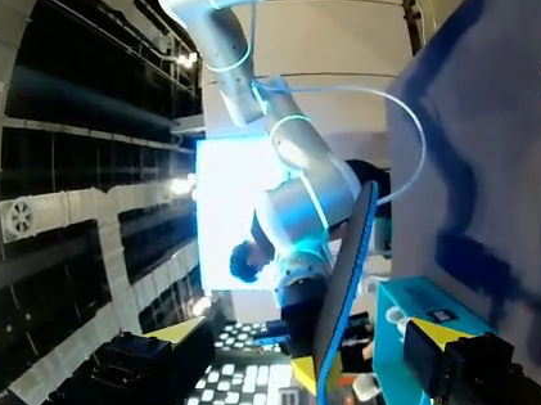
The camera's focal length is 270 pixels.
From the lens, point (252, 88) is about 2.0 ft away.
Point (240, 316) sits 8.4 ft from the camera.
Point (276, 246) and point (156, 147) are 18.2 ft apart.
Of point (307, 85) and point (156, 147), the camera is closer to point (307, 85).
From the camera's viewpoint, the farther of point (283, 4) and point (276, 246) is point (283, 4).
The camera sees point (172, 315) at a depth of 19.0 ft.
